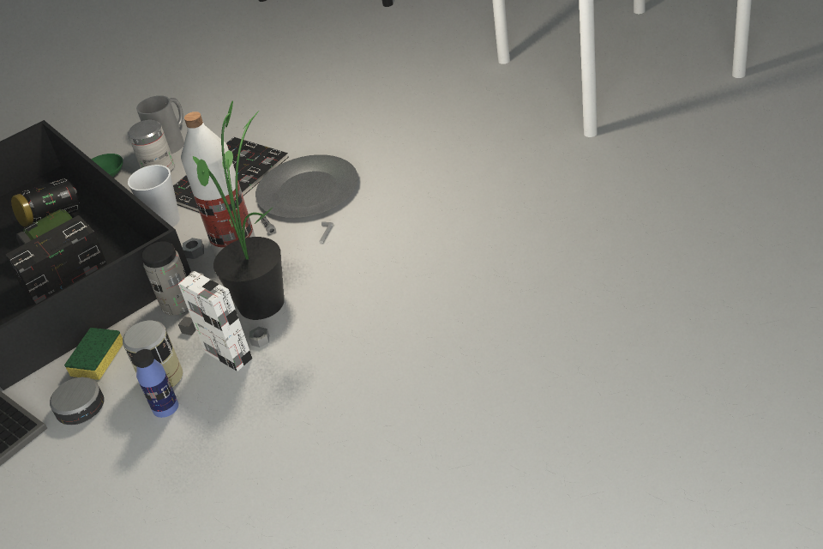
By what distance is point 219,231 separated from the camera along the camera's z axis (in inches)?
77.17

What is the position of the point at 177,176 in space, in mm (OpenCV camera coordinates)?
(-516, -217, 2270)

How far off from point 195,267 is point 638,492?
0.980m

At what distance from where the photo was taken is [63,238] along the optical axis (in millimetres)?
1986

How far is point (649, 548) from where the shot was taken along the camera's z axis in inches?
55.53

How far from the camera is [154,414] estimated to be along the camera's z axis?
172.9 cm

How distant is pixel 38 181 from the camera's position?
232.9 centimetres

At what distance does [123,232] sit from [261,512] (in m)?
0.826

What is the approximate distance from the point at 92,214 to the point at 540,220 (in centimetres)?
96.0

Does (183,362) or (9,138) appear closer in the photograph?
(183,362)

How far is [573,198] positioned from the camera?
2013 millimetres

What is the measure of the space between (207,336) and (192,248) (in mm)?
312

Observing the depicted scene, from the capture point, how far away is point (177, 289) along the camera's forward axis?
187.7 centimetres

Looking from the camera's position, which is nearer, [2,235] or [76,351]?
[76,351]

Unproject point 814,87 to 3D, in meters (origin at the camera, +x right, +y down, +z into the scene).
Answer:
(0.857, -0.396, 2.181)

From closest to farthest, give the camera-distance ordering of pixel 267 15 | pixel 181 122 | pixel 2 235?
pixel 2 235
pixel 181 122
pixel 267 15

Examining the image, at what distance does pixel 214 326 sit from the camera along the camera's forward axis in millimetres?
1728
